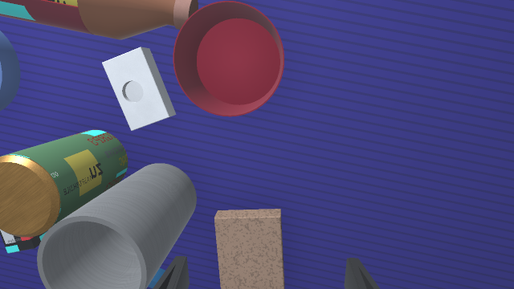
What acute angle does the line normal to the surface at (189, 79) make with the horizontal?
About 3 deg

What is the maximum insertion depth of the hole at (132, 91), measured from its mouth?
About 0.7 centimeters

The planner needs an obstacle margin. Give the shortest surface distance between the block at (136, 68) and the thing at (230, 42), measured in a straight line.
About 3.8 centimeters

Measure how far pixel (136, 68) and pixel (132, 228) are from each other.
About 16.1 centimeters

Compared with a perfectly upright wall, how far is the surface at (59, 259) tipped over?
About 0 deg

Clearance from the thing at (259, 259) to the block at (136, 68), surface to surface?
About 11.3 centimeters

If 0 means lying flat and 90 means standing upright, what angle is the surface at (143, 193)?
About 90 deg

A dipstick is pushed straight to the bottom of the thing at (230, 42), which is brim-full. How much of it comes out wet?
About 6.0 centimeters

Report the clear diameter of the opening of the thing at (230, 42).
About 8.9 centimeters

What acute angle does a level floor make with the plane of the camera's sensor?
About 13 deg

